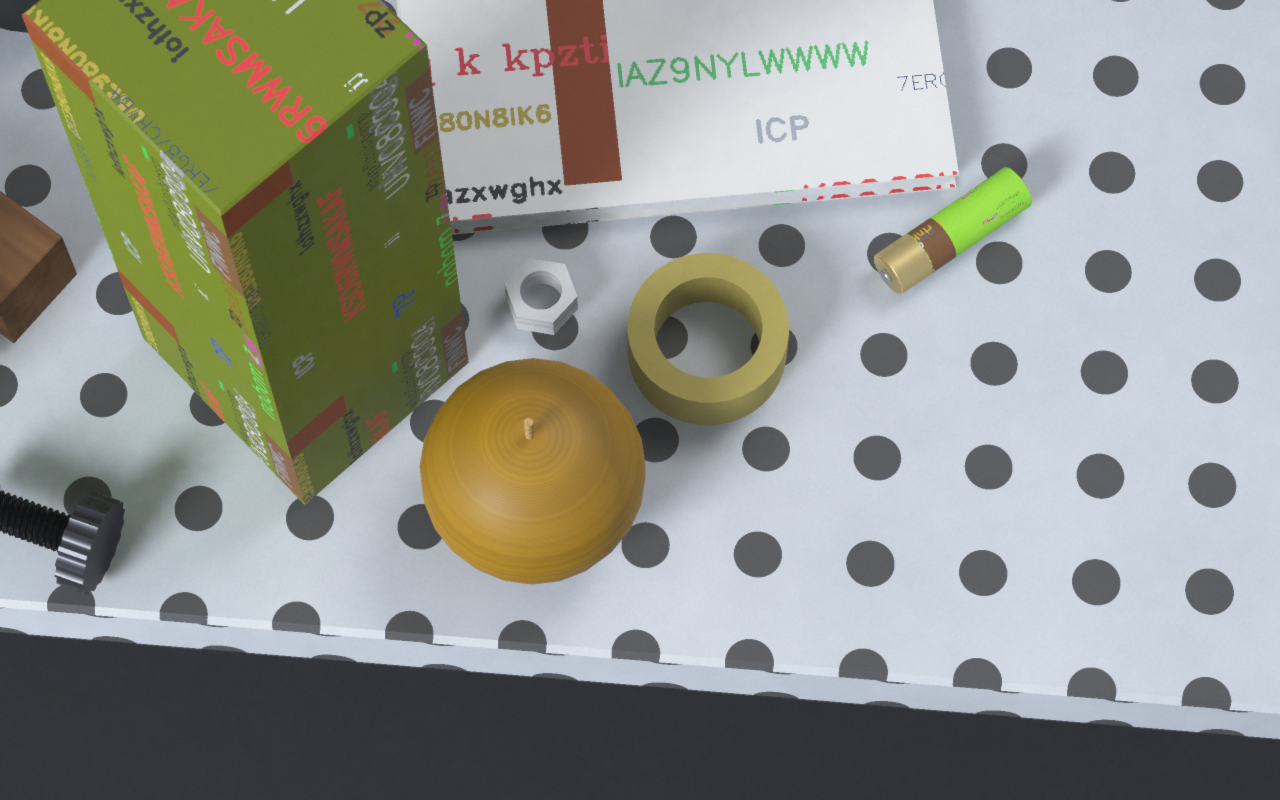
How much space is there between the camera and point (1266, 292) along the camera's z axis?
993 mm

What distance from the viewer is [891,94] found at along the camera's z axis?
1006 millimetres

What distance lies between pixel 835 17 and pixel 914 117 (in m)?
0.041

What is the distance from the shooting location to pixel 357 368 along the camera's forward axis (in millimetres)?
917

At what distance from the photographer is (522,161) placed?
0.997 meters

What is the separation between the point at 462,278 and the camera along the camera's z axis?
99.5 cm

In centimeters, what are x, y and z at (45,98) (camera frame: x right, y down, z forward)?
(-18.4, -9.3, 101.6)

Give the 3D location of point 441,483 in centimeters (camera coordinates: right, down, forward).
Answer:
(-5.6, 2.3, 92.1)

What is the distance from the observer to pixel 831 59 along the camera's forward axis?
3.313ft

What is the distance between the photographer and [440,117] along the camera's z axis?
1003 millimetres

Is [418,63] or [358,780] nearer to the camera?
[418,63]

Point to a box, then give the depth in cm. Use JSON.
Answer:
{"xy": [269, 208], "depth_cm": 79.2}

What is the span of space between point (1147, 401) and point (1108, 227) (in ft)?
0.189

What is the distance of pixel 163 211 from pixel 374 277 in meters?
0.072

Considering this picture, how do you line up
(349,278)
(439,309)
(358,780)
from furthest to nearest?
(358,780) → (439,309) → (349,278)

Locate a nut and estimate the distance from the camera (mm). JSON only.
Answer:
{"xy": [537, 276], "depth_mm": 988}

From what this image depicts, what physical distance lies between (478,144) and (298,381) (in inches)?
5.44

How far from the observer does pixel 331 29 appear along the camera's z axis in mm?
791

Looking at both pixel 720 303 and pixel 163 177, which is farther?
pixel 720 303
